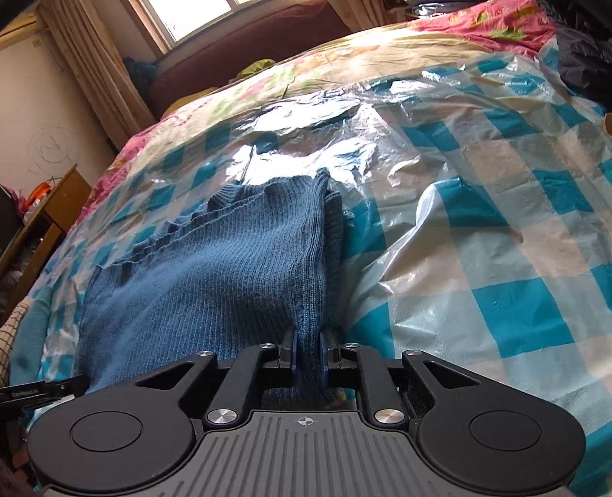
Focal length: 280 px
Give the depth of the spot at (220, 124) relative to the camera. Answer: 0.518 meters.
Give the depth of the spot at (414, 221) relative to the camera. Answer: 0.211 meters.
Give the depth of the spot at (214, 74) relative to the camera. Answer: 1.720 meters.
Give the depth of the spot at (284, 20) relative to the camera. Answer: 1.432 meters.
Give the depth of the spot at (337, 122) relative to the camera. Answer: 0.355 meters.
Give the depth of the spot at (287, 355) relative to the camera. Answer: 0.097 meters.
